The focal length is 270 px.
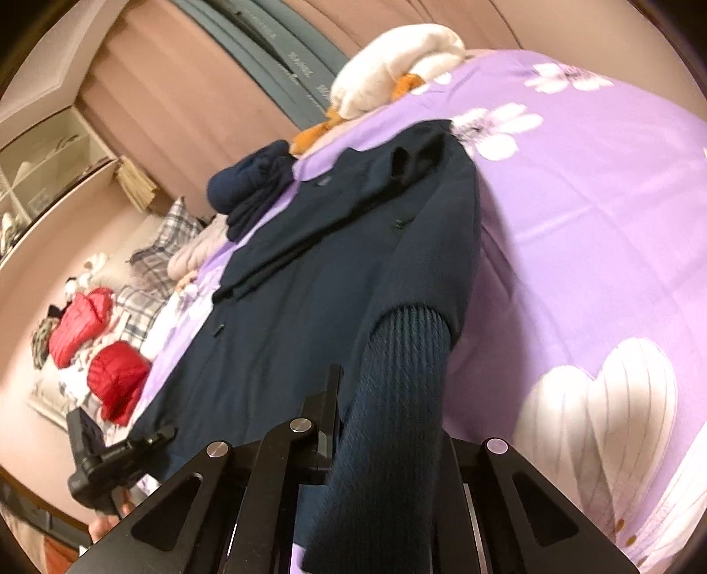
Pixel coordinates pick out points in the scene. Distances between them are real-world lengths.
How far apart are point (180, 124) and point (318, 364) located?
1.786 meters

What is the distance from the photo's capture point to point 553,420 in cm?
8.9

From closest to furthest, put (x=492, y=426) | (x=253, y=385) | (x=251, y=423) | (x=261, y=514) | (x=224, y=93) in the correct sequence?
1. (x=261, y=514)
2. (x=492, y=426)
3. (x=251, y=423)
4. (x=253, y=385)
5. (x=224, y=93)

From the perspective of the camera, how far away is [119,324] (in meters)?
0.806

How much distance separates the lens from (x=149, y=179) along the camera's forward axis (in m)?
1.374

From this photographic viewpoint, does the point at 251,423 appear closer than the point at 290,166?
Yes

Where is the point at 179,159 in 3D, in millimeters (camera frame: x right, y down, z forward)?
(-1111, -922, 1309)

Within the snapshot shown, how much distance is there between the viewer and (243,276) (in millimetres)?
426

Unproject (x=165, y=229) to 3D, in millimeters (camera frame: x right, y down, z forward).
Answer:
(-1039, -408, 1208)

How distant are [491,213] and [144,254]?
1373mm

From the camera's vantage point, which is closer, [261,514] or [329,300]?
[261,514]

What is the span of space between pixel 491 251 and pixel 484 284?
0.100 ft

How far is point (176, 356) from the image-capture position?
550 mm

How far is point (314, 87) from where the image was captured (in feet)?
3.535

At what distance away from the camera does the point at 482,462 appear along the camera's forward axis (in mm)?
64

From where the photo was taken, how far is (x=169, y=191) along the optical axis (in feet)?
4.807

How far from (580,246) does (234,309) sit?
44.7 cm
